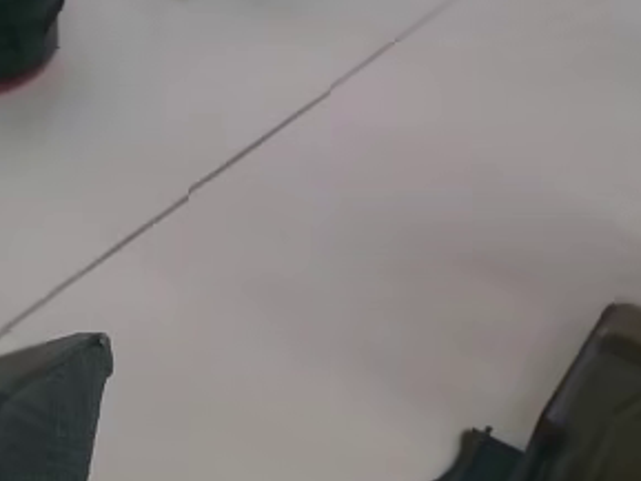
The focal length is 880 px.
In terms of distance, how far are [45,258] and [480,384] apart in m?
0.158

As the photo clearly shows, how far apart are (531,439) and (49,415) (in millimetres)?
215

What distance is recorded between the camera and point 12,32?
379 millimetres

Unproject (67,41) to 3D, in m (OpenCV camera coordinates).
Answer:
(-0.125, -0.099, 0.442)

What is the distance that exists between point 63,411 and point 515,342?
24.7cm

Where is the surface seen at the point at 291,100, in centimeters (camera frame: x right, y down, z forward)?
(-1.4, -6.7, 42.7)

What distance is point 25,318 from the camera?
28.8 cm

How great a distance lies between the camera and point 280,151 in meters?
0.389

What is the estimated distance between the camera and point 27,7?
1.260ft

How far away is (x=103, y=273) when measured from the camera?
310mm

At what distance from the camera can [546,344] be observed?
1.026 feet

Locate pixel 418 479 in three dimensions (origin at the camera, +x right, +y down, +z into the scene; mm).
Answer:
(29, 71, 257)

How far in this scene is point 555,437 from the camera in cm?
27.1

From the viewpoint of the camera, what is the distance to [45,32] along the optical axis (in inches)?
15.88

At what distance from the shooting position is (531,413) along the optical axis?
0.284 metres
